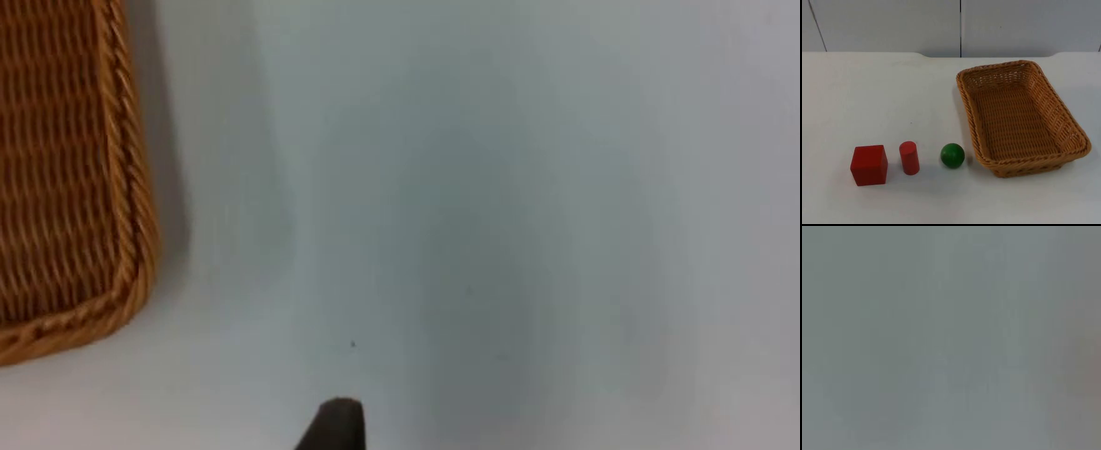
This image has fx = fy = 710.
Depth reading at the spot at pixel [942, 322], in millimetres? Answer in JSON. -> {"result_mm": 371}
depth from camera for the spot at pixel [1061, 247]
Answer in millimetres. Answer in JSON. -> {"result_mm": 389}
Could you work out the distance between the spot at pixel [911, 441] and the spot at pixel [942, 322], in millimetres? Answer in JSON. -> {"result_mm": 63}
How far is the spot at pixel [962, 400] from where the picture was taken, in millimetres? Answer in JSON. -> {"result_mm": 363}
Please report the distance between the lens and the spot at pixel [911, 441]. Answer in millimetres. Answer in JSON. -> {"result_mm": 355}
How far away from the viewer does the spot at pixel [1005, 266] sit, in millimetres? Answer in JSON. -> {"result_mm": 383}
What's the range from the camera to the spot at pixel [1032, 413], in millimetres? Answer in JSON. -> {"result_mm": 366}
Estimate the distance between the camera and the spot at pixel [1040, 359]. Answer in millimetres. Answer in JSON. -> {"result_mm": 373}
